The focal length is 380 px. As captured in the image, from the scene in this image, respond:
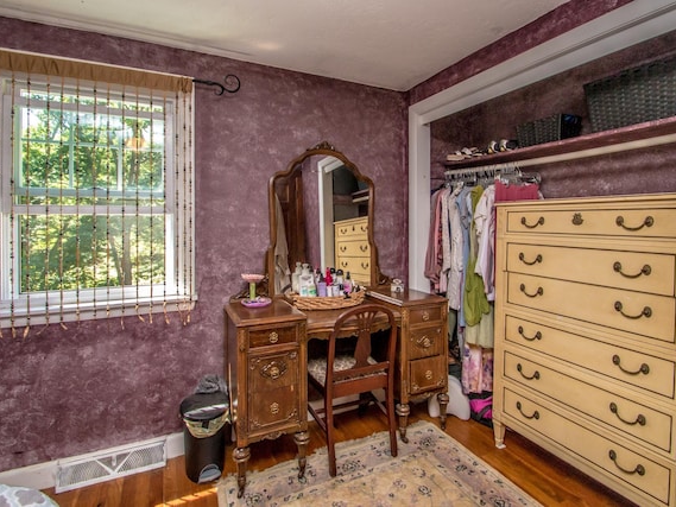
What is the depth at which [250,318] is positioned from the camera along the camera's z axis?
6.61ft

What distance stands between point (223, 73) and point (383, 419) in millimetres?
2632

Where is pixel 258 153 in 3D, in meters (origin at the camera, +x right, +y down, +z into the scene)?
(-0.54, -0.68, 2.62)

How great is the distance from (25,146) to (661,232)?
10.4 feet

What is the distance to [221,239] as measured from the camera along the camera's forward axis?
2.54 metres

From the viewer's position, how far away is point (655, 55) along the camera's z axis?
2091mm

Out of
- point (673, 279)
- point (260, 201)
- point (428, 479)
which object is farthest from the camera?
point (260, 201)

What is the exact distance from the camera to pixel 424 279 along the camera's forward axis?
3.11 m

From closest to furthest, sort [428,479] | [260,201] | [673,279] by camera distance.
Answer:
[673,279]
[428,479]
[260,201]

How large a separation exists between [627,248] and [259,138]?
2216mm

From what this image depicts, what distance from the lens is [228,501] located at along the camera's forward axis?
77.6 inches

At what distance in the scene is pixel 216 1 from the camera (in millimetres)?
1910

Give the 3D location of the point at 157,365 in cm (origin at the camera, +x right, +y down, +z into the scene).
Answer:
(-110, 68, 238)

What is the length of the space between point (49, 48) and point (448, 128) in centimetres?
279

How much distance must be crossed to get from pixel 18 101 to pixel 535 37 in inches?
111

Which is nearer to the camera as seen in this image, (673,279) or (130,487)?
(673,279)

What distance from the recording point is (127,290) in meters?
2.34

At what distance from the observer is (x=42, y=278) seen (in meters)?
2.20

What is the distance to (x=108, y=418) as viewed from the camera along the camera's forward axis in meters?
2.28

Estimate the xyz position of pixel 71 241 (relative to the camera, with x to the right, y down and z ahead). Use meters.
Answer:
(-1.50, -0.07, 2.22)

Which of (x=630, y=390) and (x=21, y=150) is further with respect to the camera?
(x=21, y=150)

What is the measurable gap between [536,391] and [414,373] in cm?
71

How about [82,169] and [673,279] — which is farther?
[82,169]
